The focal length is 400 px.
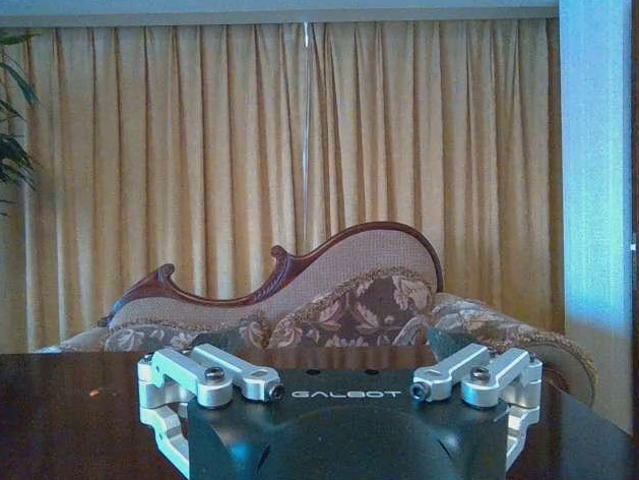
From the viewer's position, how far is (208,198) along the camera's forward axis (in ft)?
8.062

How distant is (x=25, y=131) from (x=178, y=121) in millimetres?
939

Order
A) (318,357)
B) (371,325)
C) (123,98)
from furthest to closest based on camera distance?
(123,98)
(371,325)
(318,357)

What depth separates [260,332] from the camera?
1.749 m

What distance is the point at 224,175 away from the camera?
2.446 m

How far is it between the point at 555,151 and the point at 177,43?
2.443 metres

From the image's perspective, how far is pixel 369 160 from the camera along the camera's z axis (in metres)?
2.516

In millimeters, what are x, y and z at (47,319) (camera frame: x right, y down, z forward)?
(-1697, 498, 2425)

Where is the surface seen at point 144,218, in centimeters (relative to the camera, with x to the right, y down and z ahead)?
(-109.0, -13.6, 245.5)

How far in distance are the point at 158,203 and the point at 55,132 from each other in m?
0.777

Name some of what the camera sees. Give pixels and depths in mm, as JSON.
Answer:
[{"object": "tabletop", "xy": [54, 413], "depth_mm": 525}]

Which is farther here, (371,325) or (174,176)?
(174,176)

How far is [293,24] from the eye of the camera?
2.455m

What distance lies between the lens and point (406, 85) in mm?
2515

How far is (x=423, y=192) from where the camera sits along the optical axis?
2529mm

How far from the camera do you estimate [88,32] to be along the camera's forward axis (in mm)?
2423

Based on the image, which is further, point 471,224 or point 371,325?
point 471,224

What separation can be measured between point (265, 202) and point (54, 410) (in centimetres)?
198.6
